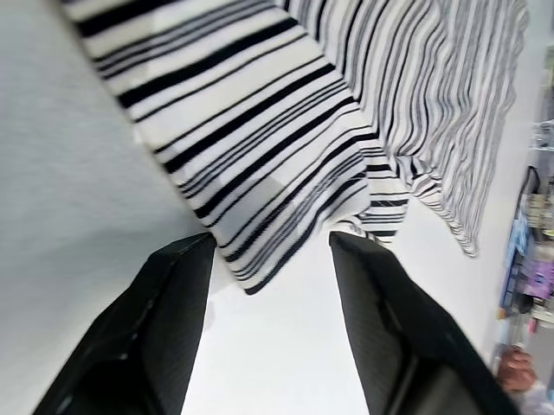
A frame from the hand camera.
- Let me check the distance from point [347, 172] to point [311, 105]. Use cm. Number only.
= 3.8
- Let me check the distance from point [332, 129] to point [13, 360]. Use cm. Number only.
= 13.6
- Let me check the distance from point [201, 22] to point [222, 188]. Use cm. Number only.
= 5.0
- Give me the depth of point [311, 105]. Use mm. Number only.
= 109
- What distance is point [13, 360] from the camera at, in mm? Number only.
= 71
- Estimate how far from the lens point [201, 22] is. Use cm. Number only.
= 7.8
